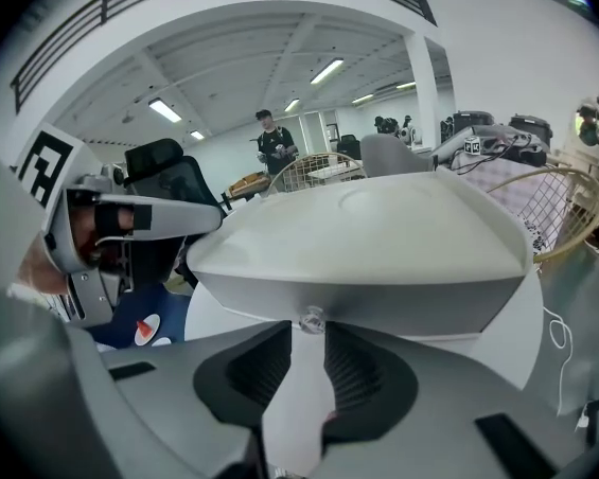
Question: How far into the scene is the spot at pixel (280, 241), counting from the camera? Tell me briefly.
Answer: Approximately 11.8 centimetres.

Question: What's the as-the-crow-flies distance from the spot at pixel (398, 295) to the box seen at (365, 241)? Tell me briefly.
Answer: Around 3.8 centimetres, point to point.

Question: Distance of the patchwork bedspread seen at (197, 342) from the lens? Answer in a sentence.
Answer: I can't answer that: there isn't a patchwork bedspread in the photo.

